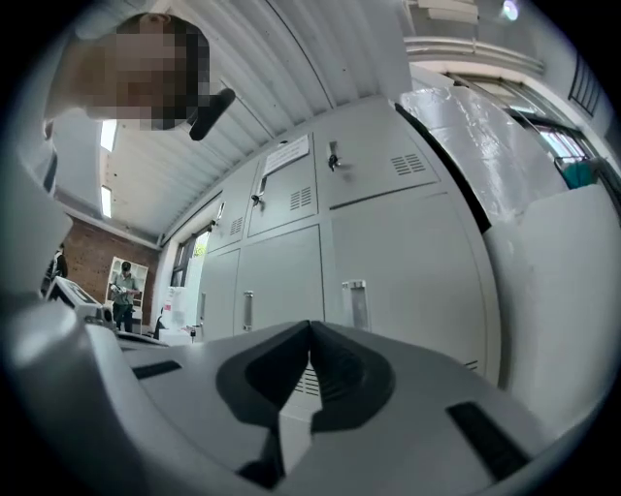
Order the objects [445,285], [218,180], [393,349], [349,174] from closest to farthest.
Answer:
[393,349]
[445,285]
[349,174]
[218,180]

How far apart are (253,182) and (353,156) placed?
422 mm

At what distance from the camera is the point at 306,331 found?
101 millimetres

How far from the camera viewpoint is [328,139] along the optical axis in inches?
17.24

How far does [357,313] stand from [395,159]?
0.36 meters

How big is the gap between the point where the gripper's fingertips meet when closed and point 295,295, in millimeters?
214

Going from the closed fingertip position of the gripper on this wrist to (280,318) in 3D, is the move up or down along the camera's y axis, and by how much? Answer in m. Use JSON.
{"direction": "down", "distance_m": 0.105}

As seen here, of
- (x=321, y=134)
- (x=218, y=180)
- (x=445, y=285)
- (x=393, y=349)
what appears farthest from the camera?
(x=218, y=180)

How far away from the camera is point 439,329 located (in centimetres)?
17.3

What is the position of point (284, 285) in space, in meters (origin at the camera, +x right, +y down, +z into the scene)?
(-0.063, 0.086, 0.334)

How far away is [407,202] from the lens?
260 mm

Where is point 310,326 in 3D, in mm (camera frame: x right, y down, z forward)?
(-1, 60, 104)

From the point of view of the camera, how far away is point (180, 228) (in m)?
2.49

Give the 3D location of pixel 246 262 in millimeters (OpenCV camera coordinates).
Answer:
(-198, 40, 423)

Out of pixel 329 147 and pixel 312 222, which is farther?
pixel 329 147

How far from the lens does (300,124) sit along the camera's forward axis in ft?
4.22

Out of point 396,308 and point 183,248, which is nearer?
point 396,308

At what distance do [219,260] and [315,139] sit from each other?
0.59 meters

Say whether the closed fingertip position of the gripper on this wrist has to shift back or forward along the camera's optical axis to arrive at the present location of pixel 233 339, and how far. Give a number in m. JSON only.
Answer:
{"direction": "back", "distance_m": 0.036}

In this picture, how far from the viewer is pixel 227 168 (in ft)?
5.60

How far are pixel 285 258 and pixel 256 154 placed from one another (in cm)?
169.0

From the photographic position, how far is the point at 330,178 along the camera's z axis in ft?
1.22

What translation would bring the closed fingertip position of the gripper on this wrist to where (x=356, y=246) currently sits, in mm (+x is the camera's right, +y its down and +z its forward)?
(96, -58, 178)

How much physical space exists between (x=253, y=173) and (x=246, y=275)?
472 millimetres

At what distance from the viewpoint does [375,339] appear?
0.07m

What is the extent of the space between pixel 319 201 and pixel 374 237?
0.552 ft

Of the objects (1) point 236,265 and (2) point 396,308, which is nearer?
(2) point 396,308
